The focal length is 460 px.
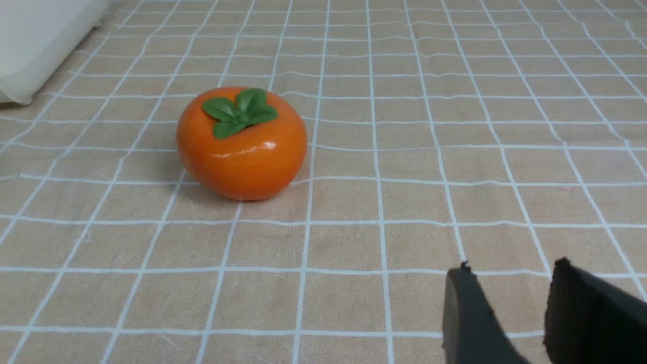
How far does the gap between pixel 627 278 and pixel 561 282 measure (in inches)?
8.12

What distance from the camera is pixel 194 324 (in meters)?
0.25

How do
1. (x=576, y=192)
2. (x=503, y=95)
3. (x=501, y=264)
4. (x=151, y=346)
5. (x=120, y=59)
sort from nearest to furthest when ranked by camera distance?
(x=151, y=346) → (x=501, y=264) → (x=576, y=192) → (x=503, y=95) → (x=120, y=59)

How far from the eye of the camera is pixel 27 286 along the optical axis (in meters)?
0.27

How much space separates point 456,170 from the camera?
0.34 metres

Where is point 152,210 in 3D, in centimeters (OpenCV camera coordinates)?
(-12.4, 1.3, 31.5)

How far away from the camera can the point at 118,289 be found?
0.879 feet

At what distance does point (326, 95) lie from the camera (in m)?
0.42

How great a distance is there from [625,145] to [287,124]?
26.4 centimetres

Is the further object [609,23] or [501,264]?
[609,23]

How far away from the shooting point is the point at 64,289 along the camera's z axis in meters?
0.27

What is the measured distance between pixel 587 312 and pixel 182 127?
0.852 feet

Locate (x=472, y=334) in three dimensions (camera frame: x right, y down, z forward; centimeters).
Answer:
(2.6, 2.6, 8.4)

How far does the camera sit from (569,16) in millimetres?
545

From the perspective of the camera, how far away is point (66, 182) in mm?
337

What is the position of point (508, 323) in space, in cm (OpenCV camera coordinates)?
(9.4, 7.1, 24.7)

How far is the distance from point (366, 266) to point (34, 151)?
28.3 centimetres

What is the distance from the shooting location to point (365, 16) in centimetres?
55.7

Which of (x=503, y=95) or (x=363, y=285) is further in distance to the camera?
(x=503, y=95)

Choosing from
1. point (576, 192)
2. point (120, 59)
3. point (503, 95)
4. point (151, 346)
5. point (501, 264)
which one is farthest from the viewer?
point (120, 59)

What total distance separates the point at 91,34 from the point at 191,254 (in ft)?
1.25

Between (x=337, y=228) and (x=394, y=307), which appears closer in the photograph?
(x=394, y=307)

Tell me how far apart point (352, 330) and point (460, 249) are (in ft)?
0.29
